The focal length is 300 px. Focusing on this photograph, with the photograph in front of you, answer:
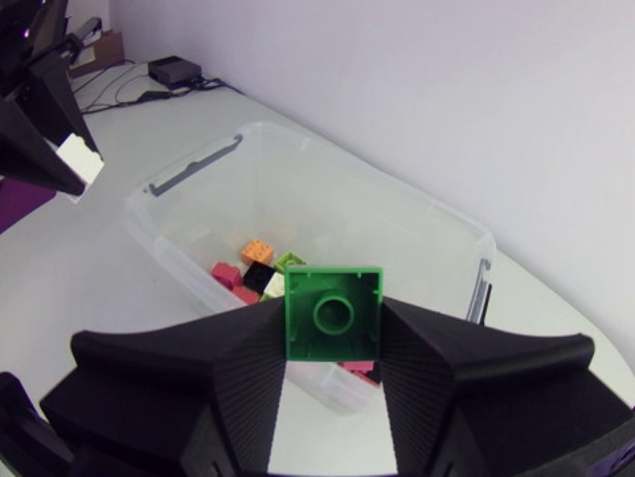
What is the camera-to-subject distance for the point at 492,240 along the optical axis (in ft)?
0.770

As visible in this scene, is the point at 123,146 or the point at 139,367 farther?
the point at 123,146

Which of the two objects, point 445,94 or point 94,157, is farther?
point 445,94

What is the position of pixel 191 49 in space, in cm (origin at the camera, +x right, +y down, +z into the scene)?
(-47.5, -67.6, 87.1)

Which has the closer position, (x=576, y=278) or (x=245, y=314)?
(x=245, y=314)

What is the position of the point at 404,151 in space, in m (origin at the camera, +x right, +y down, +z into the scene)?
(0.165, -0.166, 0.544)

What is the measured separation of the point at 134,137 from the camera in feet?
1.924

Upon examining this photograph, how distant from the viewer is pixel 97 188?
461mm

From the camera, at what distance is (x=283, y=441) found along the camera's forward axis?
0.258 m

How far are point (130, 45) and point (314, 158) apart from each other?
1906mm

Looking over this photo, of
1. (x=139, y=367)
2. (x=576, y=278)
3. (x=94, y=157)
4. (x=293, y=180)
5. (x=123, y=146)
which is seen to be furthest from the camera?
(x=123, y=146)

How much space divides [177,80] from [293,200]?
0.739 meters

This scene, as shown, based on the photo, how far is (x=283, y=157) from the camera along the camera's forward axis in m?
0.320

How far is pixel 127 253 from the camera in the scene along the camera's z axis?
0.382 meters

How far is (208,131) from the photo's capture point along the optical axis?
0.622 metres

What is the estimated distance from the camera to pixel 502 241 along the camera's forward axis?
0.487 m

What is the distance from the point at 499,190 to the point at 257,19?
2.251 ft

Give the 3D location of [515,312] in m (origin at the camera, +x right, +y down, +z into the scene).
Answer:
(0.311, 0.122, 0.394)

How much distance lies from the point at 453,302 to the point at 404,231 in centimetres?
8.5

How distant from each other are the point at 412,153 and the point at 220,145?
37.7 centimetres

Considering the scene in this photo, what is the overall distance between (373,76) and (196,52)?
73.7cm

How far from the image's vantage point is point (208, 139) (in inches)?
23.63

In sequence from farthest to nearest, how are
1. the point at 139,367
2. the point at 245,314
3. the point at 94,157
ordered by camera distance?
the point at 94,157 → the point at 245,314 → the point at 139,367
